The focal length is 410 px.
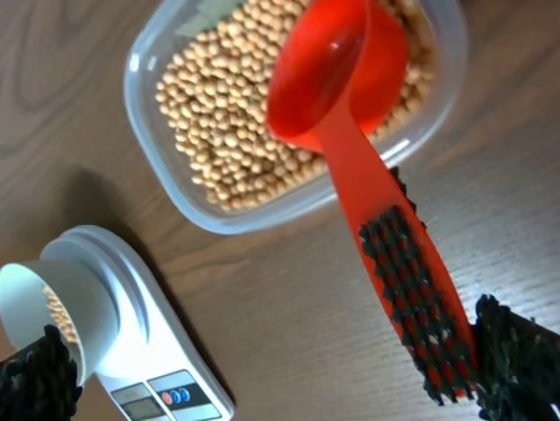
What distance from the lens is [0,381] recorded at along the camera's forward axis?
0.068 m

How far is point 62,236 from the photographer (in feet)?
1.187

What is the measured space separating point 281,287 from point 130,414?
0.255 metres

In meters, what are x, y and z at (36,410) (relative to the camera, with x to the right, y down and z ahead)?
(-0.049, 0.040, 0.078)

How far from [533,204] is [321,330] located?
0.157 metres

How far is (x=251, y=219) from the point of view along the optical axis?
20.6cm

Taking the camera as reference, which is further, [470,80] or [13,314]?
[13,314]

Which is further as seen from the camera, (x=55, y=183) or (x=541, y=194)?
(x=55, y=183)

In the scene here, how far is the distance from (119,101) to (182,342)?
0.209 metres

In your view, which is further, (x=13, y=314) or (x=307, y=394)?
(x=13, y=314)

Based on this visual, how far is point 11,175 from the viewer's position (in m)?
0.433

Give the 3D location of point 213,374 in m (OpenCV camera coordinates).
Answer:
(-0.060, 0.148, 0.363)

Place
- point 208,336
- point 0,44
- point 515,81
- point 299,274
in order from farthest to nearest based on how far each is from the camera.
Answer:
point 0,44
point 208,336
point 299,274
point 515,81

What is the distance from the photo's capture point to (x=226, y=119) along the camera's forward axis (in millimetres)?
216

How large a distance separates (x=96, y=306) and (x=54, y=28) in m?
0.239

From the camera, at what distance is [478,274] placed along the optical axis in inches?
9.04

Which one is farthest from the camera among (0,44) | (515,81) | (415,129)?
(0,44)

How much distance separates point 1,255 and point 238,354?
1.198 ft

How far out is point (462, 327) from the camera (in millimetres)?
93

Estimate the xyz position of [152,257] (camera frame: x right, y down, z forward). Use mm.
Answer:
(-114, 42, 357)

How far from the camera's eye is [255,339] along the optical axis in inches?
12.85

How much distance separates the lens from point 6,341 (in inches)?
22.40

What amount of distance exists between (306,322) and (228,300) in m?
0.069
